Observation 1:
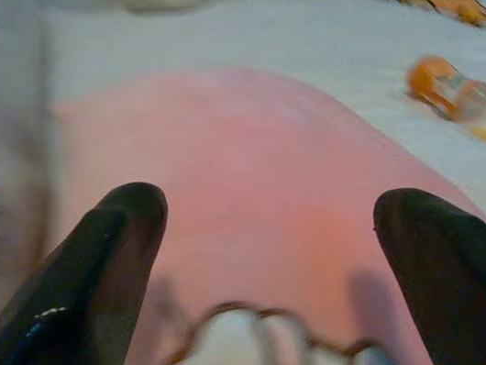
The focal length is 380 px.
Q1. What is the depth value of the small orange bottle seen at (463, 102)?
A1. 49.4cm

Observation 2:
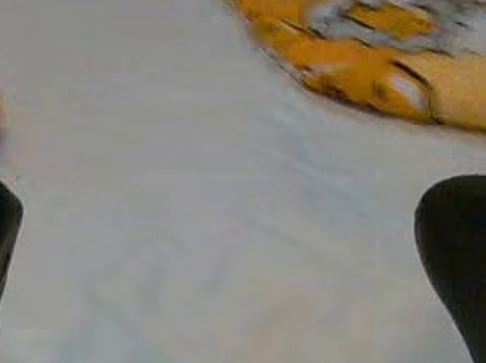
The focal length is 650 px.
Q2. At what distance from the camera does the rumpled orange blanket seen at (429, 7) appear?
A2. 77.2cm

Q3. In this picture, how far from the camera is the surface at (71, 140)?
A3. 51.5cm

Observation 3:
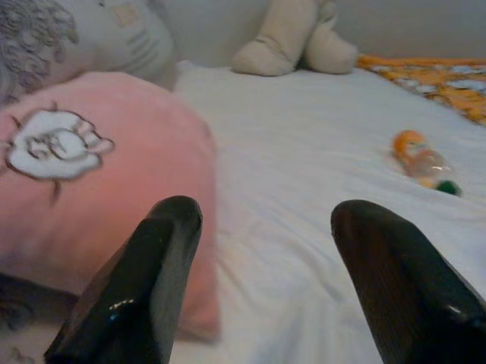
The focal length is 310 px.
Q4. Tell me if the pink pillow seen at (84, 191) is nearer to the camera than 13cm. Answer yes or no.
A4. no

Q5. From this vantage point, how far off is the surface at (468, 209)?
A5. 48.5cm

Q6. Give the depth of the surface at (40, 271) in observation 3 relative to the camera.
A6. 22.7cm

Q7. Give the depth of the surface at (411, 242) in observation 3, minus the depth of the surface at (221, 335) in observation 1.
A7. -5.5cm

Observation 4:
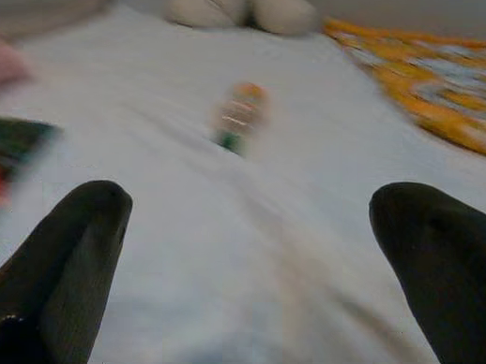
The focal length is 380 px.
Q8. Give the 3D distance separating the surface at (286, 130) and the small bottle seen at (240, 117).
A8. 8.3cm

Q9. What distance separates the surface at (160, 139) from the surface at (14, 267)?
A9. 46.5cm

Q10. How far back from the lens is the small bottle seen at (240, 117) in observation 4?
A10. 55.8cm

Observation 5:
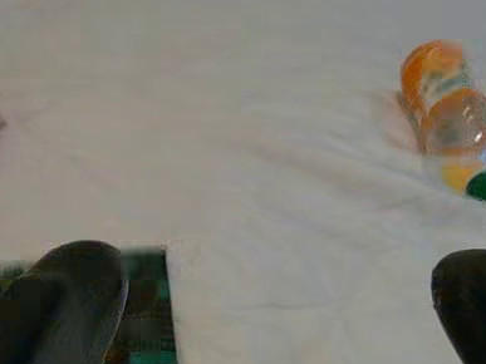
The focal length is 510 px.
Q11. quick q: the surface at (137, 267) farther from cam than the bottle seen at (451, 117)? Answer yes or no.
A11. no

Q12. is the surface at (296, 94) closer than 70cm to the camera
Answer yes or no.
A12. yes

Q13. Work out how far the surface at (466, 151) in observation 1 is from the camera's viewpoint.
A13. 44.1cm

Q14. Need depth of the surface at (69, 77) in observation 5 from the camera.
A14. 54.3cm

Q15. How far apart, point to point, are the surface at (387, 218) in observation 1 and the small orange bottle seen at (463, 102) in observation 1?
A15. 48.4cm

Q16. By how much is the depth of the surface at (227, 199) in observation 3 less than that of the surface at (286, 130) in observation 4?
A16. 11.7cm

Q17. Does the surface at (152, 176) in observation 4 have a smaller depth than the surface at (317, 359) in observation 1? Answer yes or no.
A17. no

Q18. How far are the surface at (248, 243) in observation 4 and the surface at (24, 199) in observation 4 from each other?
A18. 23.3cm

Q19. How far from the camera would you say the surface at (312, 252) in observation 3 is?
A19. 39.3cm

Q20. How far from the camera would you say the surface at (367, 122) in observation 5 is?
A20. 44.5cm

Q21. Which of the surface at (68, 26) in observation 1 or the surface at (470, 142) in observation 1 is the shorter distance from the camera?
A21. the surface at (470, 142) in observation 1

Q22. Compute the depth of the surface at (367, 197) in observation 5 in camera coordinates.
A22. 36.6cm

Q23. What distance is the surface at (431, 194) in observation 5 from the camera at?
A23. 36.4cm

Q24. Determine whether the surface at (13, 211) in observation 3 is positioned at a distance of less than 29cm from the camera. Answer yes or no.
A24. yes

